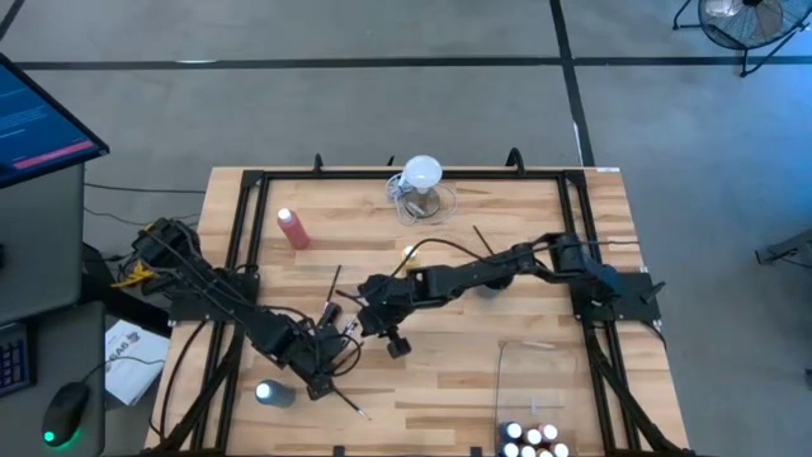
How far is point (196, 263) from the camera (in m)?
0.656
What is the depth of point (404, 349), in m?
0.858
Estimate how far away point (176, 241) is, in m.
0.680
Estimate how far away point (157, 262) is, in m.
0.668
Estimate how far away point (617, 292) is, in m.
0.879
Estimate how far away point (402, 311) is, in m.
0.847
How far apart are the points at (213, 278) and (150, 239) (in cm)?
12.0
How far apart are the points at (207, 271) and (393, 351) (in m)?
0.399
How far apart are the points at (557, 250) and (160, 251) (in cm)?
67.7
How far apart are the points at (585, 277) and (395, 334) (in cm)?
40.9
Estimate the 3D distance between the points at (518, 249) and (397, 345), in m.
0.333
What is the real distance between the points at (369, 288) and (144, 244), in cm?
39.6
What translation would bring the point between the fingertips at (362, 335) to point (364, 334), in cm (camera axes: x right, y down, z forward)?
0.8, -0.7, -1.6
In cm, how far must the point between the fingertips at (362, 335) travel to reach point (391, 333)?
9.4
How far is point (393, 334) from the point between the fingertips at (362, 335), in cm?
10.1
